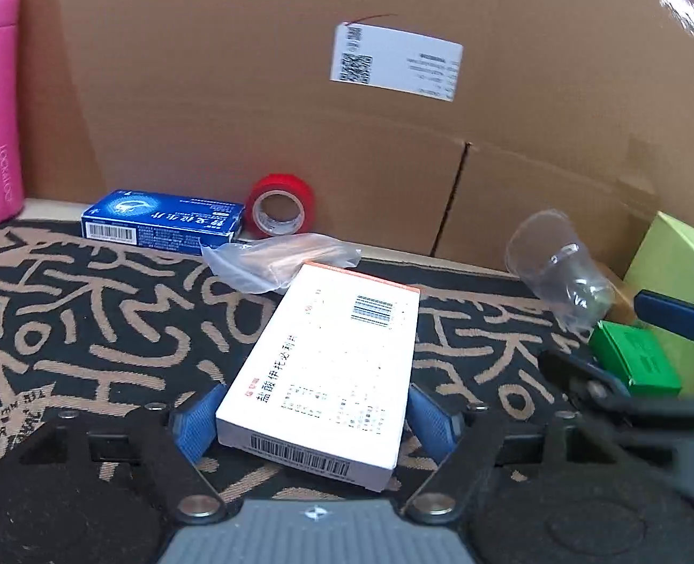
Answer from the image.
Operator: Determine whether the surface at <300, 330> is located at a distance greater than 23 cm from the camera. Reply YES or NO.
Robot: NO
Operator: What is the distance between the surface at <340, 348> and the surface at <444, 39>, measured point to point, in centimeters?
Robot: roughly 20.4 cm
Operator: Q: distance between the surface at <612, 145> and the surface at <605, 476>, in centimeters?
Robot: roughly 29.4 cm
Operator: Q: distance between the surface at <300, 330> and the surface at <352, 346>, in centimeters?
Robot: roughly 2.2 cm
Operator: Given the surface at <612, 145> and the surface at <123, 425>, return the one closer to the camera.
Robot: the surface at <123, 425>
